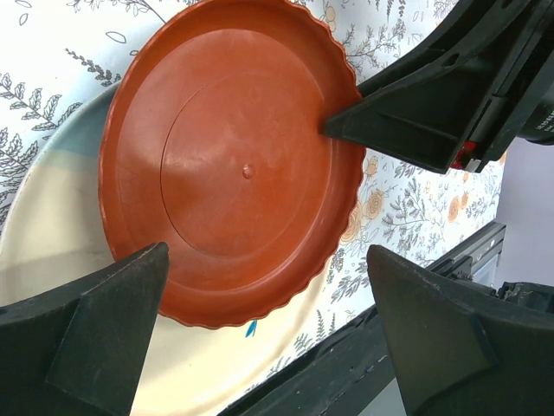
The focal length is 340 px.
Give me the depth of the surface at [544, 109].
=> 18.3 cm.
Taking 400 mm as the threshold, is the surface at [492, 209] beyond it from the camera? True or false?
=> True.
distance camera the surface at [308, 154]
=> 22.5 cm.
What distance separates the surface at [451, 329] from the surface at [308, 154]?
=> 16.0 cm.
